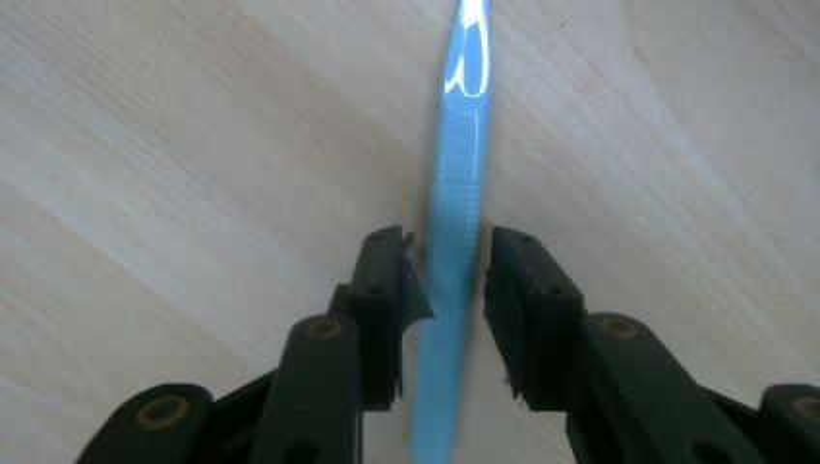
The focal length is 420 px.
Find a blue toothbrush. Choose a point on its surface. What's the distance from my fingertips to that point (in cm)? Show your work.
Where the fingertips would meet: at (442, 256), depth ≈ 11.2 cm
Blue toothbrush: at (468, 82), depth ≈ 10.1 cm
Forward = object depth − fingertip depth = 10.1 − 11.2 = -1.1 cm
Right of the fingertips ≈ 0.6 cm
Down from the fingertips ≈ -4.3 cm
Straight-line distance = √(forward² + right² + down²) = √((-1.1)² + 0.6² + (-4.3)²) = 4.5 cm
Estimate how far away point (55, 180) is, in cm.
12.0
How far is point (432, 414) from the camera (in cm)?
12.2
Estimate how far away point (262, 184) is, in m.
0.116
